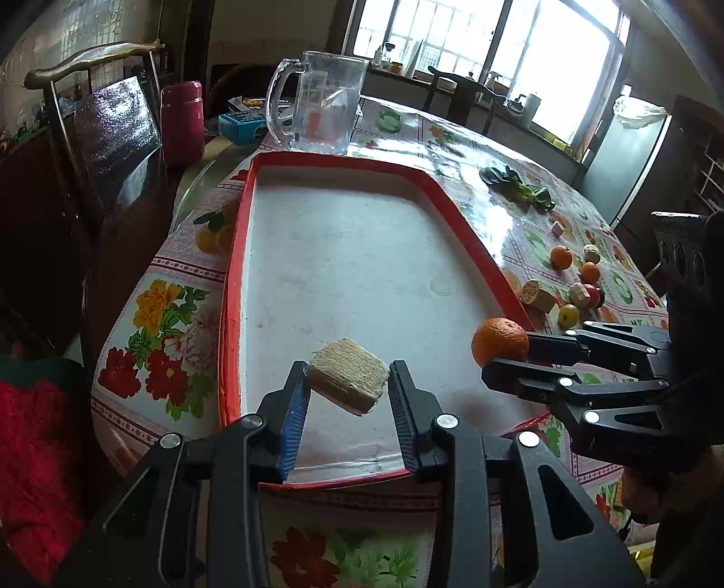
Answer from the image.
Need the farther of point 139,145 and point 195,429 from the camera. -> point 139,145
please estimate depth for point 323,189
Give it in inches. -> 11.2
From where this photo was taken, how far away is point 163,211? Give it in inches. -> 10.5
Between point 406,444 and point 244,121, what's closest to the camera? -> point 406,444
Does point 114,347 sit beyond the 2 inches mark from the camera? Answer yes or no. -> Yes.
